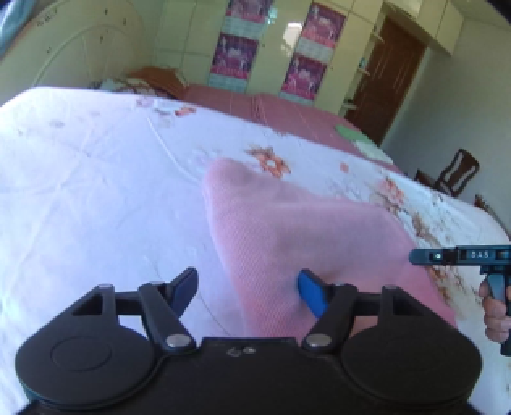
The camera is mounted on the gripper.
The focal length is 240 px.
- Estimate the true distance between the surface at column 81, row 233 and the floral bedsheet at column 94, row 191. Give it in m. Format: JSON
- {"value_m": 0.056}
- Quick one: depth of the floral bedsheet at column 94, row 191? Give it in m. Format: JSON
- {"value_m": 0.210}
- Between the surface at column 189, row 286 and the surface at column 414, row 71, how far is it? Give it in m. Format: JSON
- {"value_m": 3.837}
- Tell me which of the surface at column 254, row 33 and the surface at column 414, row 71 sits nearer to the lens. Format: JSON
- {"value": "surface at column 254, row 33"}
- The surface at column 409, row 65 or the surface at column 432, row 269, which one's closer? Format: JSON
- {"value": "surface at column 432, row 269"}
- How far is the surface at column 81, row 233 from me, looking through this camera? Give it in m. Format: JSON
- {"value_m": 0.173}
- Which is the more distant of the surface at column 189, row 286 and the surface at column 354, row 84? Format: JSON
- {"value": "surface at column 354, row 84"}
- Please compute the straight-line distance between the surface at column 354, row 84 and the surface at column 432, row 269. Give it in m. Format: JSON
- {"value_m": 2.997}
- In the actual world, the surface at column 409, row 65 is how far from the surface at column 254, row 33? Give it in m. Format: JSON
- {"value_m": 2.262}
